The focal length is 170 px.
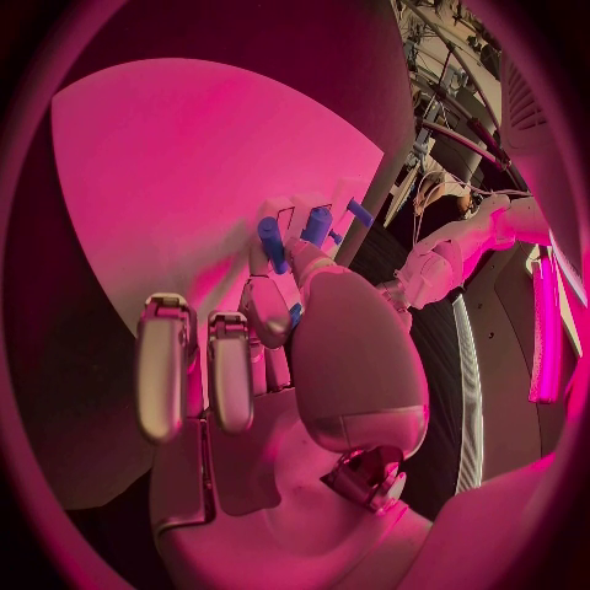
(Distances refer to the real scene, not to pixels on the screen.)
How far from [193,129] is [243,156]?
0.03 meters

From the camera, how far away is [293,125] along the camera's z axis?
0.296 ft

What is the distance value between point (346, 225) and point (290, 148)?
231 millimetres

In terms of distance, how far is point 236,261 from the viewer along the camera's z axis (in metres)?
0.13

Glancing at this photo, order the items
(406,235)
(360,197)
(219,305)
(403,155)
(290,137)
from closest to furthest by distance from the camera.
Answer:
(290,137), (219,305), (360,197), (403,155), (406,235)

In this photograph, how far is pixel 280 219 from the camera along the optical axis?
123 mm

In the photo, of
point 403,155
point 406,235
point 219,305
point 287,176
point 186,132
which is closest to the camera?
point 186,132

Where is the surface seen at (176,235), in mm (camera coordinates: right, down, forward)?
(-62, -26, 76)

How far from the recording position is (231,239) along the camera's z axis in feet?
0.37

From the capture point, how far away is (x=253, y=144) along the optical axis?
0.263 feet

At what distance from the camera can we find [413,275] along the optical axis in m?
0.28

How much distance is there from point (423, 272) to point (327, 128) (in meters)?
0.28

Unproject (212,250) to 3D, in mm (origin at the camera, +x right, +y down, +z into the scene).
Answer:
(-53, -24, 103)

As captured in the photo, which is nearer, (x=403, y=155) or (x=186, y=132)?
(x=186, y=132)

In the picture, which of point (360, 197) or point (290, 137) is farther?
point (360, 197)

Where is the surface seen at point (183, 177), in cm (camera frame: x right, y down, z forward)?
(-5.1, -4.5, 6.2)

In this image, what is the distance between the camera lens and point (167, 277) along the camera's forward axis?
0.08 m

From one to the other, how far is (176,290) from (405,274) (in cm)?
38.2

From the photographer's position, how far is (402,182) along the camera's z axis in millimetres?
1156

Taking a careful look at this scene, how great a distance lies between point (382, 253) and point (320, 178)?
6.446ft

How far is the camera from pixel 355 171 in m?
0.20

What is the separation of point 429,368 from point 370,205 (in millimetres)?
1517

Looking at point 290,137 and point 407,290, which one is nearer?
point 290,137
